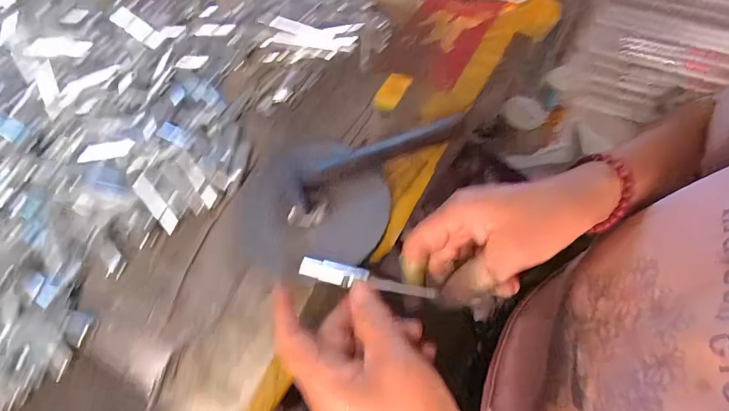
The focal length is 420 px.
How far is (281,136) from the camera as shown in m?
0.400

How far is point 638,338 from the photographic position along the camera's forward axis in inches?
9.95

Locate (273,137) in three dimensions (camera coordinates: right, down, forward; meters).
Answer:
(-0.087, -0.065, 0.399)

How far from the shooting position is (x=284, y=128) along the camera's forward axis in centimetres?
40.8

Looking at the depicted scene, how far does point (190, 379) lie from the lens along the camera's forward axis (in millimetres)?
284

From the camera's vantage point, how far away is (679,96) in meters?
1.053

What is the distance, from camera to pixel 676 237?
269mm

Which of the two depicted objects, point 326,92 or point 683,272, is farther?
point 326,92

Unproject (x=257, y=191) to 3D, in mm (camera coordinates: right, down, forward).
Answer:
(-92, -12, 358)

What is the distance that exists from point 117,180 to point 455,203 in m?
0.273

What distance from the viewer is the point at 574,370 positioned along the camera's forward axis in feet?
0.916

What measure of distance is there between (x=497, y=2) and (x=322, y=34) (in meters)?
0.206

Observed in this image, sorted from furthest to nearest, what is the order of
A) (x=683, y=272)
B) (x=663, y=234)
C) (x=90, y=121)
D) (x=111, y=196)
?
(x=90, y=121) → (x=111, y=196) → (x=663, y=234) → (x=683, y=272)

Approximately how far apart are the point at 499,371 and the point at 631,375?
16.5 centimetres

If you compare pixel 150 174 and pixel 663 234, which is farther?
pixel 150 174

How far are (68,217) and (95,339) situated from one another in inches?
4.00

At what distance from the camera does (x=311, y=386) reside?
0.245m

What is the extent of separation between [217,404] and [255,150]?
0.704 ft

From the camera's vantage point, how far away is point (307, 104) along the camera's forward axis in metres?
0.424

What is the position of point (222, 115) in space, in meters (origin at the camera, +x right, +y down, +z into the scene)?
(-0.138, -0.088, 0.408)

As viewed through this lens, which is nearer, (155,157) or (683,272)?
(683,272)

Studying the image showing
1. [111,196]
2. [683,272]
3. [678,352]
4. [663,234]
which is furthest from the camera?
[111,196]

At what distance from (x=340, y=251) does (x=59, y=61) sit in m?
0.328
